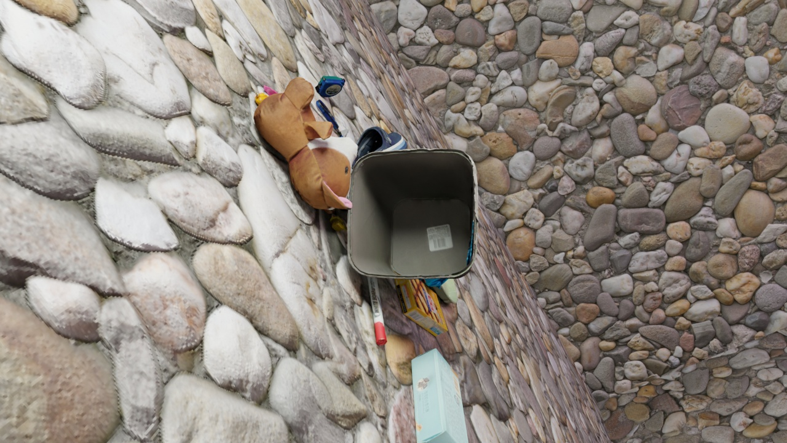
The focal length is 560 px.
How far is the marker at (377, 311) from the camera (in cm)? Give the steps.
Edge pixels: (372, 277), (381, 345)
Actual span across the line of sight ≈ 11.0 cm
Span in pixels = sqrt((381 - 372)^2 + (345 - 277)^2) = 69 px
Depth = focal length * actual span / span in pixels = 560 * 11.0 / 69 = 89.3 cm
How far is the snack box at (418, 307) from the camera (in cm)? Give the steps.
Edge pixels: (415, 279), (435, 336)
Actual span across the line of sight ≈ 11.6 cm
Span in pixels = sqrt((435 - 415)^2 + (336 - 279)^2) = 60 px
Depth = focal length * actual span / span in pixels = 560 * 11.6 / 60 = 108.3 cm
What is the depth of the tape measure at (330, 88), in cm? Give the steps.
Edge pixels: (315, 87), (343, 87)
Actual span across the line of sight ≈ 6.1 cm
Span in pixels = 343 - 315 = 28 px
Depth = focal length * actual span / span in pixels = 560 * 6.1 / 28 = 122.0 cm
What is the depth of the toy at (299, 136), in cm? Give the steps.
Edge pixels: (273, 93), (351, 208)
Actual span across the line of sight ≈ 20.6 cm
Span in pixels = sqrt((351 - 273)^2 + (208 - 93)^2) = 139 px
Depth = focal length * actual span / span in pixels = 560 * 20.6 / 139 = 83.0 cm
